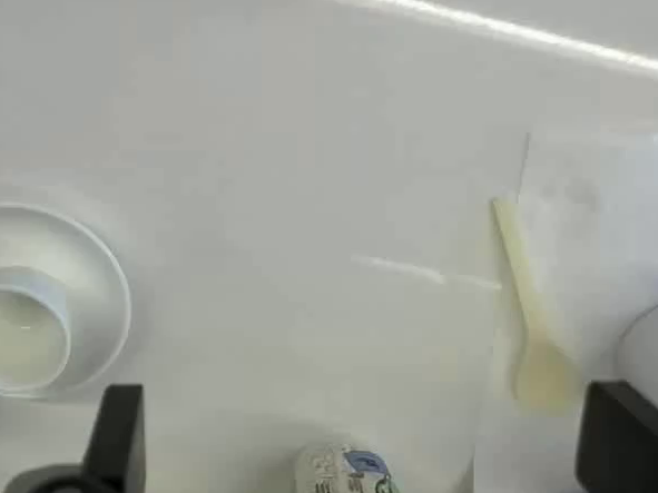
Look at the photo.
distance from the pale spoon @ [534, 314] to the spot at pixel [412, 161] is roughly 12 cm
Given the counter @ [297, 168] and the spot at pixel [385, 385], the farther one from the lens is the spot at pixel [385, 385].
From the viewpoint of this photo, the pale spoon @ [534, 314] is 49 cm away.
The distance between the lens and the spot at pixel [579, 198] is 46 cm.
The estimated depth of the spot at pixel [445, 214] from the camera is 46 cm.
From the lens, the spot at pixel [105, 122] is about 41 cm away.
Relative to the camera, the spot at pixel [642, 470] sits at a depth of 14 cm.
